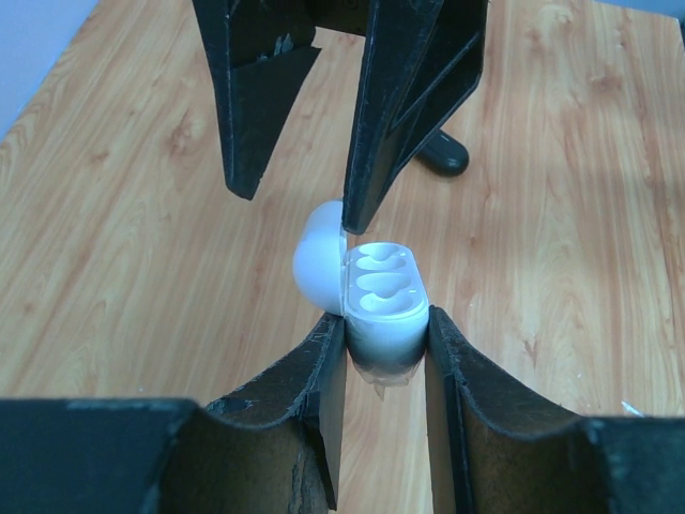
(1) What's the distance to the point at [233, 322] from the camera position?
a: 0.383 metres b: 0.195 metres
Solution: a
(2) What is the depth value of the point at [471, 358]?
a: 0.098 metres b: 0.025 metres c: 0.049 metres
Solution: a
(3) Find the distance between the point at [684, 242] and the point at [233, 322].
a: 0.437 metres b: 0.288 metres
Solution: a
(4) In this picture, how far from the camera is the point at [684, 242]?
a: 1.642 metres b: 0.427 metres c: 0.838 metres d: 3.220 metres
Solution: b
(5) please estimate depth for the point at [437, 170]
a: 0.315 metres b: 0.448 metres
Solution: b
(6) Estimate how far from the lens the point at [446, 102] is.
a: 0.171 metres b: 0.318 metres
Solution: a
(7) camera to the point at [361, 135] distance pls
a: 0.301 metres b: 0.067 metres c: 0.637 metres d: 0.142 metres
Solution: d
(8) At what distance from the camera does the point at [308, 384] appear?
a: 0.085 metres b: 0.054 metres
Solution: a
